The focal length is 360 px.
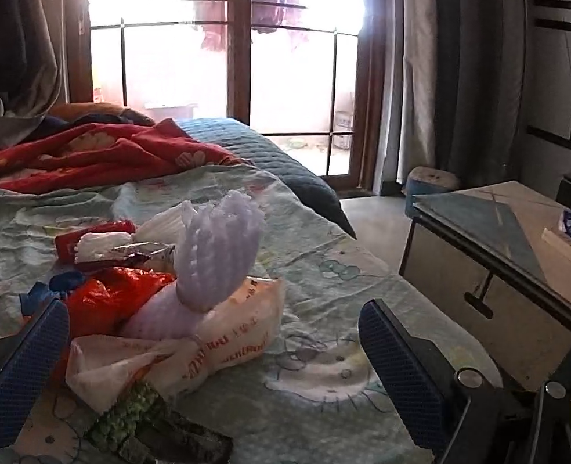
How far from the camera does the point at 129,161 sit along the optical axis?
1.862 ft

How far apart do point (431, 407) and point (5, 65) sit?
1478 millimetres

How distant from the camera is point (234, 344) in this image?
9.41 inches

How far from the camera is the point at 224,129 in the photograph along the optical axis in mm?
1365

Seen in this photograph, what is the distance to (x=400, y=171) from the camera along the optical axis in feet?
6.79

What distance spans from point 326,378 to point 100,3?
181.6 cm

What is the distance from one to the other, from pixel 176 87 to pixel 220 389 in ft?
5.67

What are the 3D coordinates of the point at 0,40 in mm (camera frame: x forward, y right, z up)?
(852, -1019, 704)

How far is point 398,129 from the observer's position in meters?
2.00

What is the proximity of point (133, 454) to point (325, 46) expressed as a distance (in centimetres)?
210.8

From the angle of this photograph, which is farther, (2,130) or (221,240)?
(2,130)

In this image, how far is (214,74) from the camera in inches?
66.85

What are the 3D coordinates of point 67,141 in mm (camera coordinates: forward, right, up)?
(632, -455, 188)

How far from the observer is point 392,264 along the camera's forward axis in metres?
1.55

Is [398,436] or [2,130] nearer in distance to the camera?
[398,436]

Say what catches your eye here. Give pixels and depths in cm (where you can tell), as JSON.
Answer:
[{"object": "white bag", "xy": [219, 346], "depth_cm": 23.3}, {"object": "dark green packet", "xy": [160, 439], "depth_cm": 16.1}, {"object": "red bag", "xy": [114, 304], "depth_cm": 22.4}, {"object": "low table", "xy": [524, 253]}, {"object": "red blanket", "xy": [79, 160], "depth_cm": 55.5}, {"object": "foam netting", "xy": [219, 253], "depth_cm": 18.4}]

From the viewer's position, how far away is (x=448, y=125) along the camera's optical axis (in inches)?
79.01

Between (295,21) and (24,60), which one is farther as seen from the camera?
(295,21)
